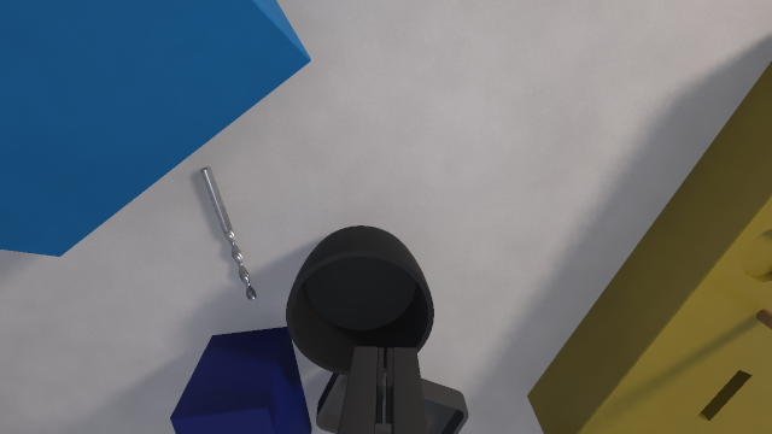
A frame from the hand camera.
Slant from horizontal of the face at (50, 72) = 49°
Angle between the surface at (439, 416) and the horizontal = 0°
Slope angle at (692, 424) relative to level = 0°
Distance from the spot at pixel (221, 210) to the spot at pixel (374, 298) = 72mm
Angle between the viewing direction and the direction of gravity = 22°
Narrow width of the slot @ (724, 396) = 7mm
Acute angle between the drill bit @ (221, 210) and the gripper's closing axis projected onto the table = 78°
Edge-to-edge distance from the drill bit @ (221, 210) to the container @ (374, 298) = 22mm
